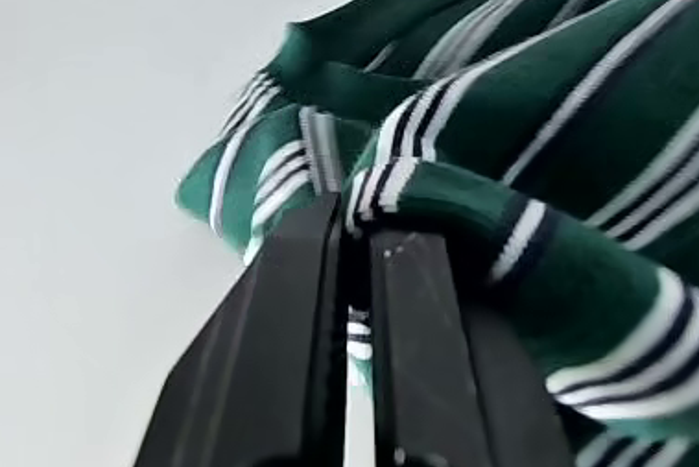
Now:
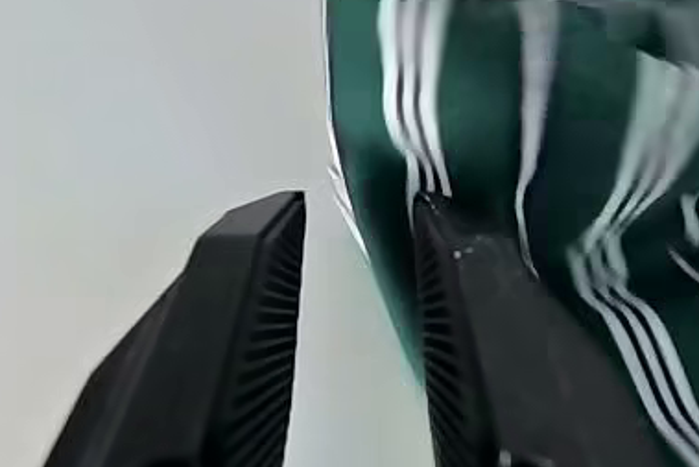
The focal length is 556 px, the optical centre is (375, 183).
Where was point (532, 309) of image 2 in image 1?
on the gripper
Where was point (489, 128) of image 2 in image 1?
moved
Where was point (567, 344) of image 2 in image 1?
on the gripper
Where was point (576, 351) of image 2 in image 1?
on the gripper
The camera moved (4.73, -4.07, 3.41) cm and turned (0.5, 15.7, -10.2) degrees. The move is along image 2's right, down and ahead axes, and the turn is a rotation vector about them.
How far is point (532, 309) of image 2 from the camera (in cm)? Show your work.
Same point in image 1: it moves with the camera, so can't triangulate
Estimated depth ≈ 6.4 cm
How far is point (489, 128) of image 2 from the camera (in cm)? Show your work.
Same point in image 1: it moved, so can't triangulate
Estimated depth ≈ 9.0 cm
